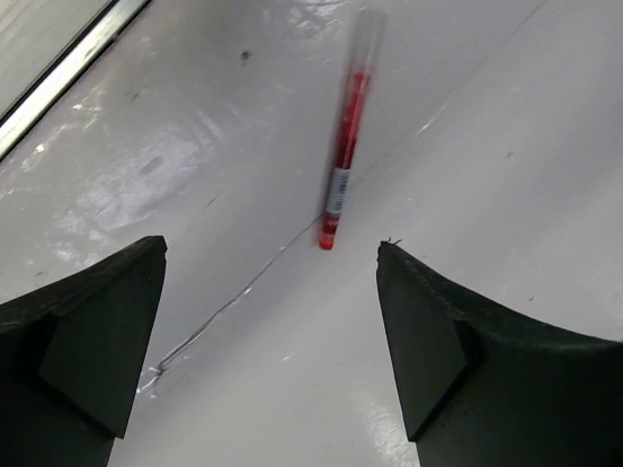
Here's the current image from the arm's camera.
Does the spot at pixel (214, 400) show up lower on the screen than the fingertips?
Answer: Yes.
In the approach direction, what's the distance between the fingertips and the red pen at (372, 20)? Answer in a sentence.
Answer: The gripper's remaining advance to be level with the red pen at (372, 20) is 130mm.
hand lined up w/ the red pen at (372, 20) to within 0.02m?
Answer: no
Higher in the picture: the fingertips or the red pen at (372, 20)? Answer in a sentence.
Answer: The red pen at (372, 20) is higher in the picture.
